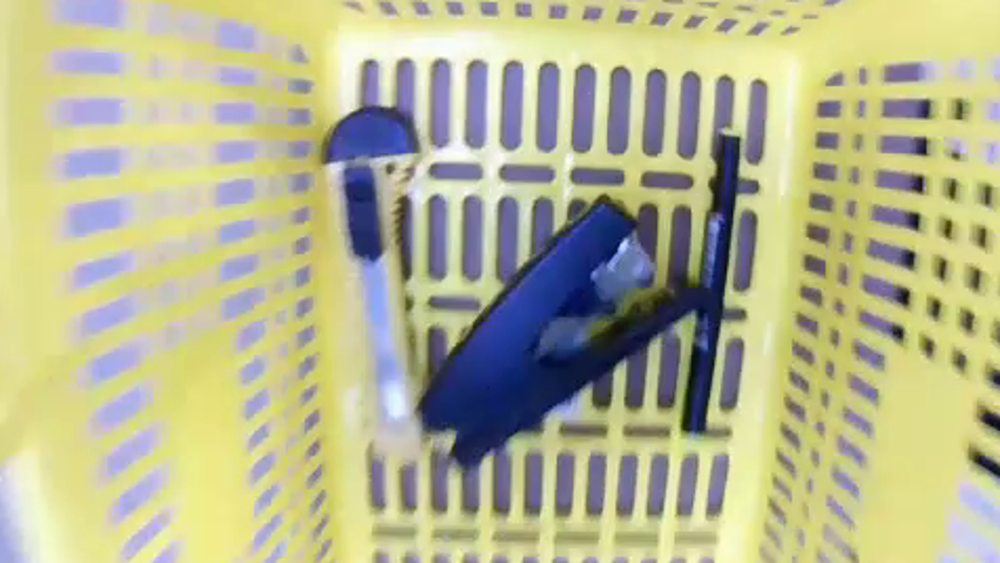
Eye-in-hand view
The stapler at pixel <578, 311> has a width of 49 mm.
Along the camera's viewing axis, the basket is 181 mm out.
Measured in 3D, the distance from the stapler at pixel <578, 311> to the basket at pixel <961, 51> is 170 mm.
